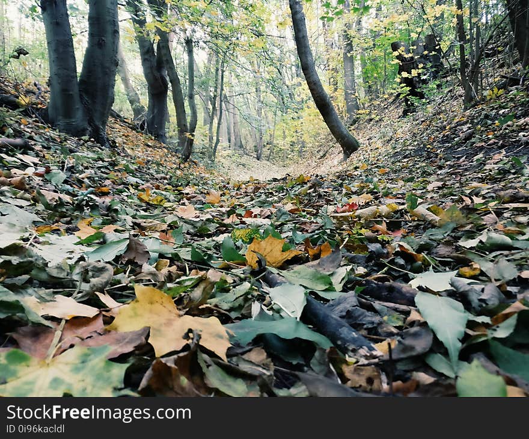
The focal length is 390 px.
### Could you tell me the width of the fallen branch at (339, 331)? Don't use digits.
Three centimetres

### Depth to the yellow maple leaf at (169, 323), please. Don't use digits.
Forty-four centimetres

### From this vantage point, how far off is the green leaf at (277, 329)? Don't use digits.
Forty-six centimetres

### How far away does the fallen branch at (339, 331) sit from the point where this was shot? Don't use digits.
Forty-six centimetres

